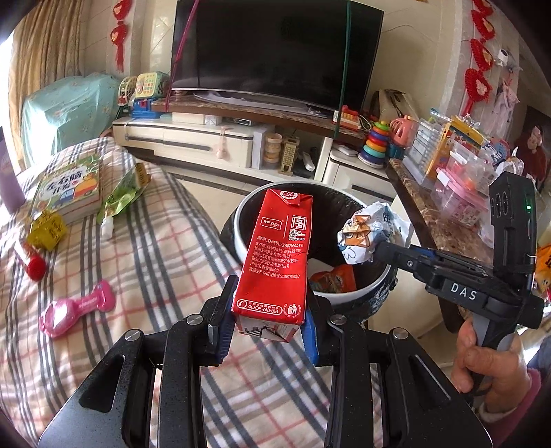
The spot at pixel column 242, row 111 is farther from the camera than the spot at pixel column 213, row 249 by 0.753 metres.
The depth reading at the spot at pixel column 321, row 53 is 0.802 metres.
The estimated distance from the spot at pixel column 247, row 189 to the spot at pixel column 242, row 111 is 0.440 metres.
